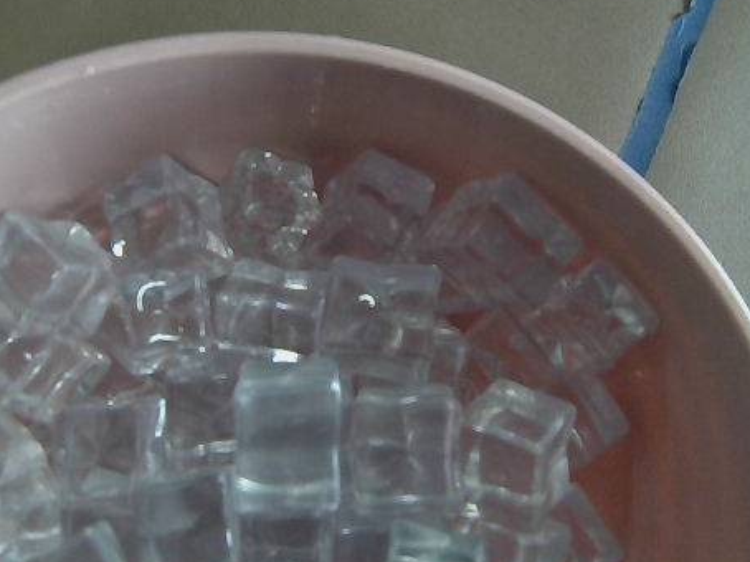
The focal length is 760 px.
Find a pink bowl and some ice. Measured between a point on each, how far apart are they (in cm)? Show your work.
Pink bowl: pixel (706, 493), depth ≈ 16.3 cm
Ice: pixel (270, 200), depth ≈ 18.1 cm
Gap in the image plane ≈ 11.4 cm
Depth gap = 18.1 - 16.3 = 1.8 cm
Total distance = √(gap in the image plane² + depth gap²) = √(11.4² + 1.8²) = 11.5 cm
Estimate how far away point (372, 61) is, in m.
0.130
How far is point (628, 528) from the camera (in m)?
0.186
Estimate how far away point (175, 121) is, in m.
0.159
